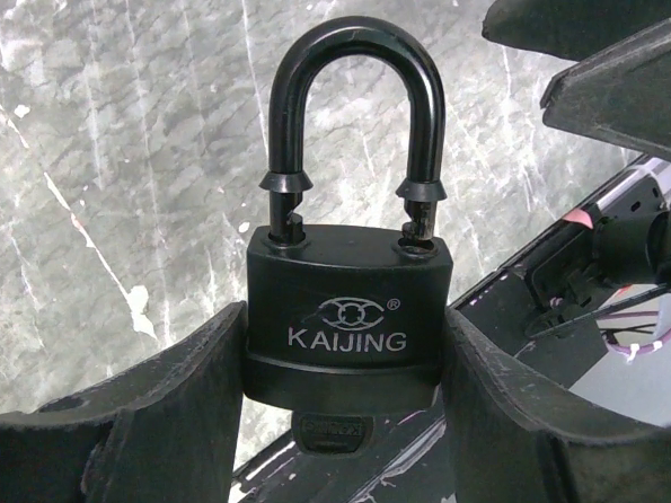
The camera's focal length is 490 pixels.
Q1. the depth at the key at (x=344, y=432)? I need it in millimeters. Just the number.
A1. 135

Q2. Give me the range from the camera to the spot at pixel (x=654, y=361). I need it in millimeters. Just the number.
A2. 462

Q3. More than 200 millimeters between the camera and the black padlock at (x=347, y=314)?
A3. nope

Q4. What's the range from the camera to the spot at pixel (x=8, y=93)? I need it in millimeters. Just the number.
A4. 293

